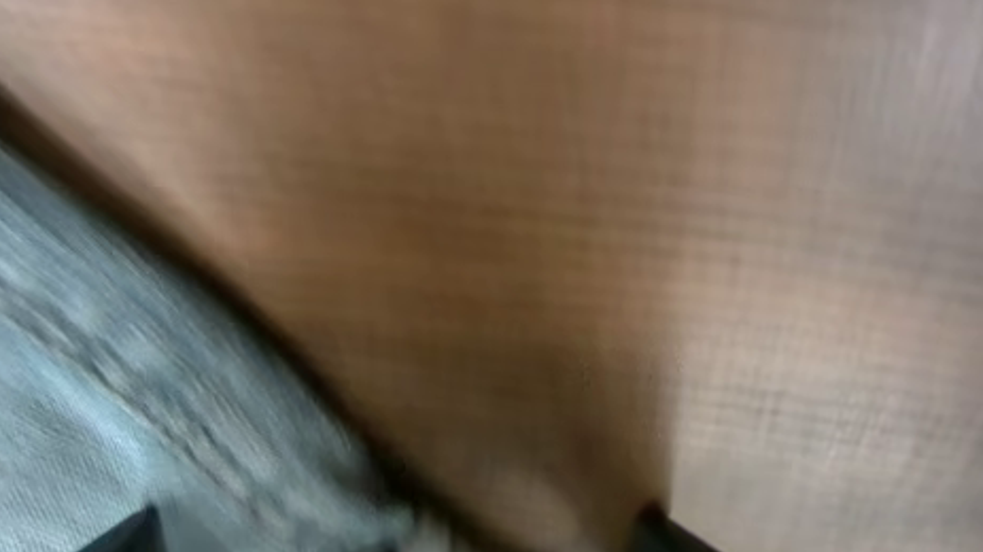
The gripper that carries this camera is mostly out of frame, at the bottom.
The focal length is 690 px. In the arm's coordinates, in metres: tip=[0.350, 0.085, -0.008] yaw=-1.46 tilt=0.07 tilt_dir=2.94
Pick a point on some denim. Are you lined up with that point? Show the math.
Denim: at (5, 385)
Spot straight below the gripper: (410, 545)
Error right in the picture ≈ -0.051 m
Error up in the picture ≈ 0.025 m
Picture right, in the arm's axes = (cos(yaw), sin(yaw)) = (cos(-1.46), sin(-1.46)) = (0.111, -0.994)
Picture up, in the arm's axes = (-sin(yaw), cos(yaw)) = (0.994, 0.111)
Move = error right × picture right + error up × picture up = -0.051 × (0.111, -0.994) + 0.025 × (0.994, 0.111) = (0.019, 0.053) m
Target = tip + move = (0.350, 0.085) + (0.019, 0.053) = (0.369, 0.138) m
Length of the move = √(0.019² + 0.053²) = 0.056 m
Lined up (within 0.02 m)? 0.056 ≥ 0.02, so no
